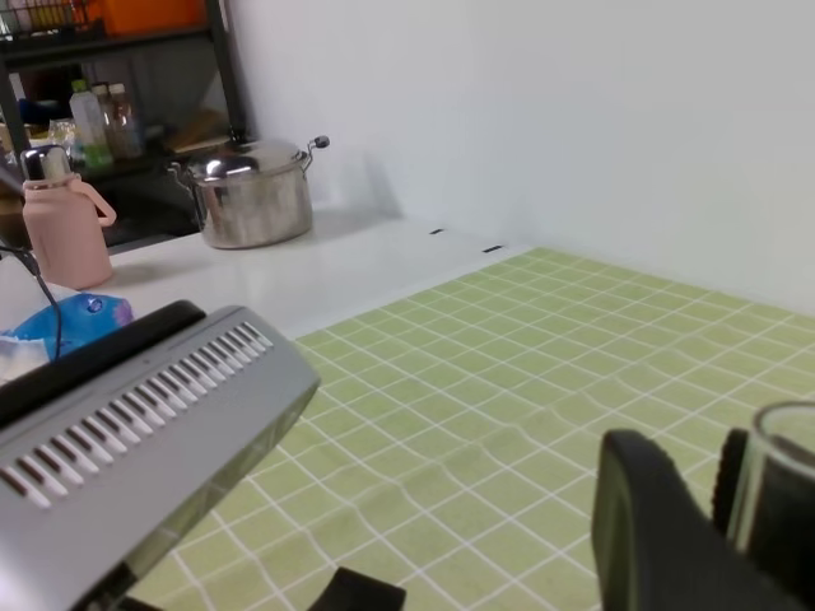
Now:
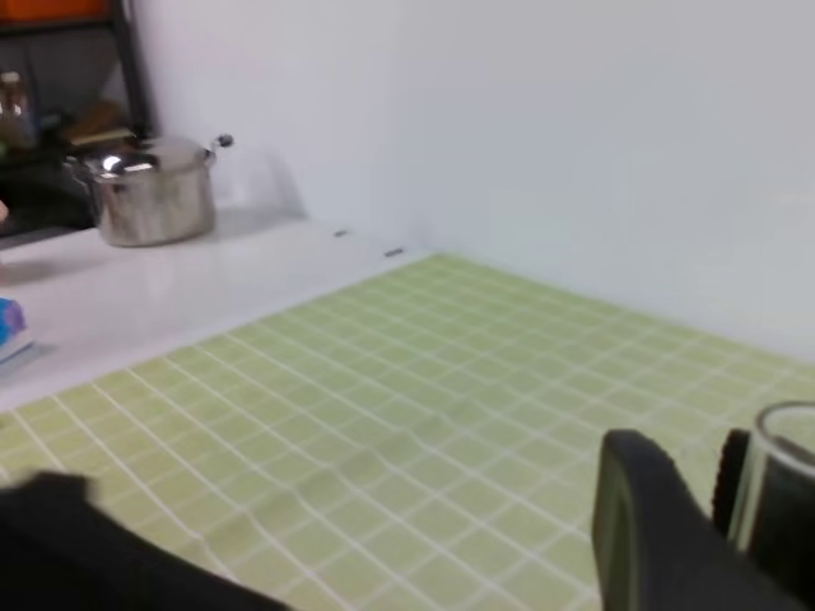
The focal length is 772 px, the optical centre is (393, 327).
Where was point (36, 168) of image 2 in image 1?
[142, 177]
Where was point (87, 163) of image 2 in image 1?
[190, 168]
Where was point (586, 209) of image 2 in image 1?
[703, 193]
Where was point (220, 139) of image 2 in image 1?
[316, 140]
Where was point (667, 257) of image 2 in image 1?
[797, 242]
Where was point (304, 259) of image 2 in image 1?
[401, 256]
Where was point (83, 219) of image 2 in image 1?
[187, 228]
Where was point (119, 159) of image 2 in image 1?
[220, 163]
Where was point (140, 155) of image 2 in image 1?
[240, 158]
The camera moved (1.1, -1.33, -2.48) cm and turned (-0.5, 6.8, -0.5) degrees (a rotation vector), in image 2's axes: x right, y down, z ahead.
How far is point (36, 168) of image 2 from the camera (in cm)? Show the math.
Same point in image 1: (142, 177)
Lens distortion: small
With the camera's turn undone = (142, 177) rotated by (0.5, -6.8, 0.5) degrees = (37, 160)
Parallax in y = 160 - 168 = -8 px, too small to triangulate
Depth by eye ≈ 167.3 cm
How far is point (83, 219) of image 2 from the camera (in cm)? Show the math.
Same point in image 1: (187, 228)
Lens distortion: small
With the camera's turn undone = (187, 228) rotated by (0.5, -6.8, 0.5) degrees = (86, 215)
Parallax in y = 215 - 219 = -4 px, too small to triangulate
Depth by eye ≈ 169.2 cm
